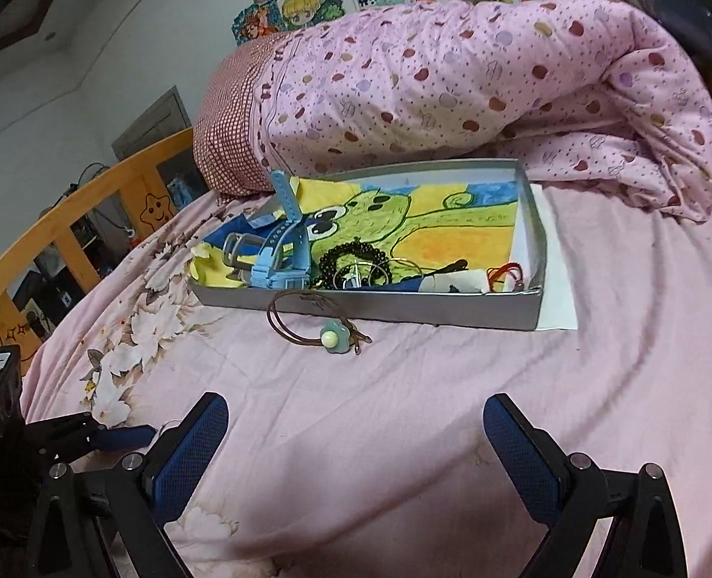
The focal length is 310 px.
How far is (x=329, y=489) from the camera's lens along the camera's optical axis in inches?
5.38

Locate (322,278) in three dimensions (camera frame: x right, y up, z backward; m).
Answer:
(-0.031, 0.010, -0.287)

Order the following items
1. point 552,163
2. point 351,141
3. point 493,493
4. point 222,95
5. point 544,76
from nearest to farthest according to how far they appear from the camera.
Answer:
point 493,493 < point 544,76 < point 552,163 < point 351,141 < point 222,95

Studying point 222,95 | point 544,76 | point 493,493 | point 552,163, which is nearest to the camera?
point 493,493

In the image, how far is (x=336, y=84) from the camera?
13.83 inches

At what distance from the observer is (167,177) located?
5.059 feet

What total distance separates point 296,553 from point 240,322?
21.2 cm

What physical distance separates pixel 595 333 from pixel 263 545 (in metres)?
0.231

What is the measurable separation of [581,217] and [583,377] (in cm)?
19.9

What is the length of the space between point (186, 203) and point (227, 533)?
1850mm

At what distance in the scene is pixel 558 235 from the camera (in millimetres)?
242

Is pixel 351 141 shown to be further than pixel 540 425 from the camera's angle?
Yes

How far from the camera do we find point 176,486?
6.1cm

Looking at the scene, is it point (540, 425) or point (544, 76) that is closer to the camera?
point (540, 425)

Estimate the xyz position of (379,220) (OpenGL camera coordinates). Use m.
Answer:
(0.027, 0.081, -0.357)

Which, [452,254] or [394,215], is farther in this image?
[394,215]

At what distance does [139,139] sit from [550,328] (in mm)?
2201

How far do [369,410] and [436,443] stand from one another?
0.153 ft

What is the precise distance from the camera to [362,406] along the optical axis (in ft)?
0.573

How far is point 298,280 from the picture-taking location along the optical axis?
0.270 metres

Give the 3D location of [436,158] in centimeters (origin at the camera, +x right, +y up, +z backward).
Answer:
(10.9, 17.9, -38.5)

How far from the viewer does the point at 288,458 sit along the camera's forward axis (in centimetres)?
15.9

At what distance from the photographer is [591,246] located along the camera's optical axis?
0.692 ft
